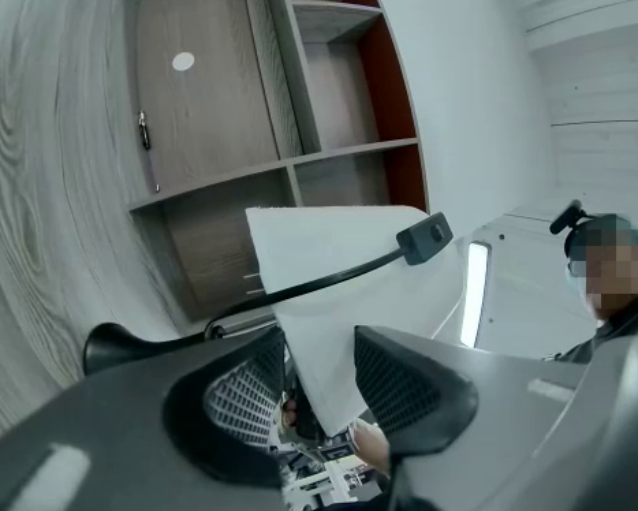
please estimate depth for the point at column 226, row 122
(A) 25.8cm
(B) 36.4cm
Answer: (B) 36.4cm
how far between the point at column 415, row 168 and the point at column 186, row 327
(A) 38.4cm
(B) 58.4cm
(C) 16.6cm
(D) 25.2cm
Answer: (B) 58.4cm
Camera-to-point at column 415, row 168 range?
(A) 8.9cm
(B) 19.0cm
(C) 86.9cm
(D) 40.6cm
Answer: (D) 40.6cm
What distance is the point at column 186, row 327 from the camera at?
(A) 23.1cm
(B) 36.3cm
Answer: (B) 36.3cm
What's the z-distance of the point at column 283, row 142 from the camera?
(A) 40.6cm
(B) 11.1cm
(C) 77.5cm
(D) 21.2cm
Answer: (A) 40.6cm
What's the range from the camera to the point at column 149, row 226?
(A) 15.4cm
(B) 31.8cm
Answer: (B) 31.8cm
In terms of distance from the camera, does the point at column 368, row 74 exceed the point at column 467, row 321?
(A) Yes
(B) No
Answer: (B) No
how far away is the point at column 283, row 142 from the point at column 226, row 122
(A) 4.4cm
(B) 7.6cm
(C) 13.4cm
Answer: (C) 13.4cm
